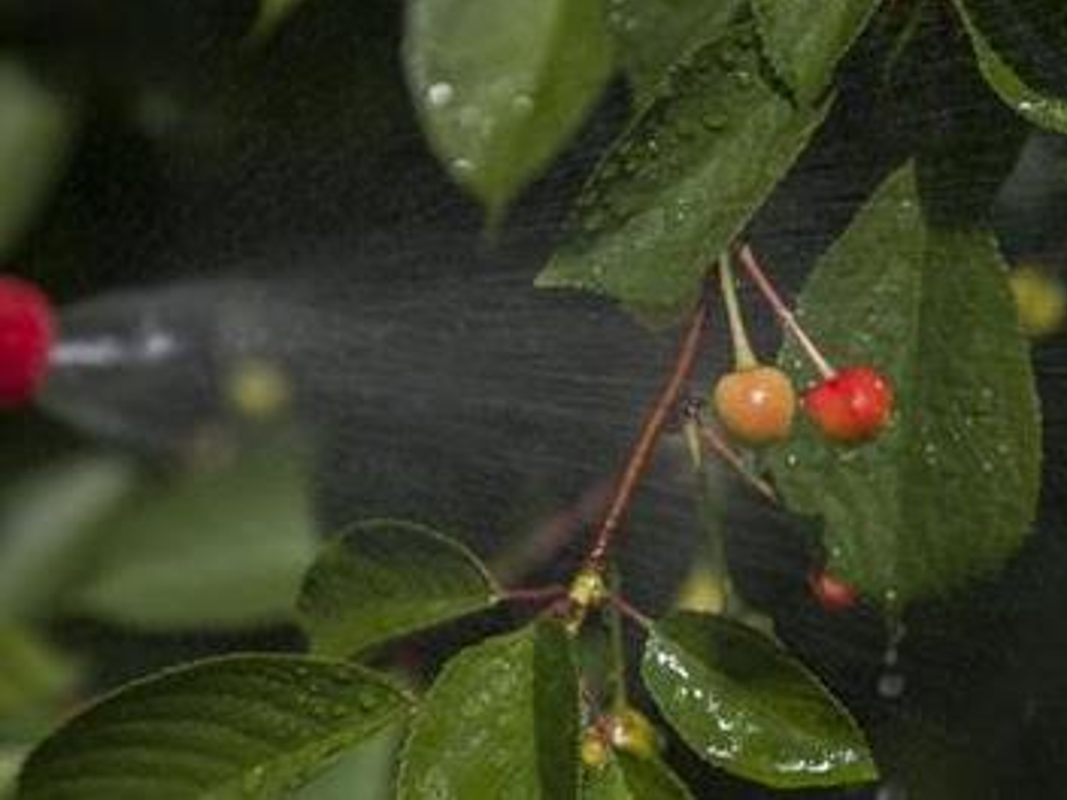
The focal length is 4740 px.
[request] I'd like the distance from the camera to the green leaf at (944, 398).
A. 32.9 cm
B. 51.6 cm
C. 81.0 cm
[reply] C. 81.0 cm
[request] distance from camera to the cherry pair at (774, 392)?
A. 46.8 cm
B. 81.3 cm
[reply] B. 81.3 cm
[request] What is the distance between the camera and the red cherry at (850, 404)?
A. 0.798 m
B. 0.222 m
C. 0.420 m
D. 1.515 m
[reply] A. 0.798 m
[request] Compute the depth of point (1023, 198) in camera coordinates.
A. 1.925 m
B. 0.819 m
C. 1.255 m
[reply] B. 0.819 m
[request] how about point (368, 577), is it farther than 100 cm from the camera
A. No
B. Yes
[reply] A. No
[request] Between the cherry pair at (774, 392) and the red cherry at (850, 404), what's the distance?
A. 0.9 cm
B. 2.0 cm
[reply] B. 2.0 cm
